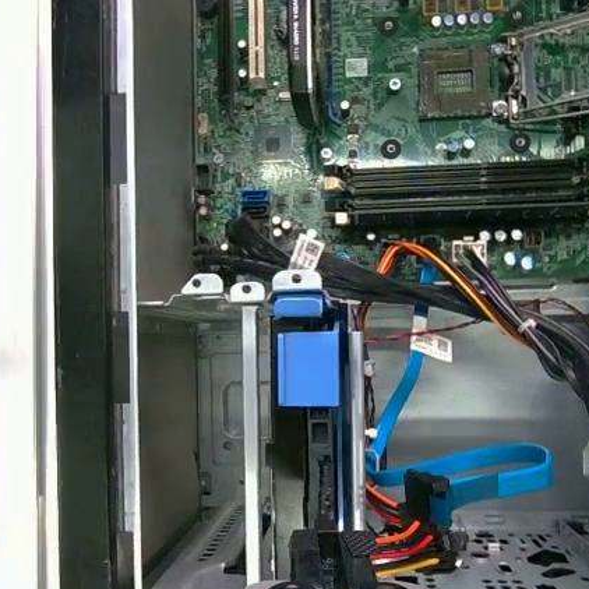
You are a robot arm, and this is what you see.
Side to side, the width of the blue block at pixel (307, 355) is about 2 centimetres.
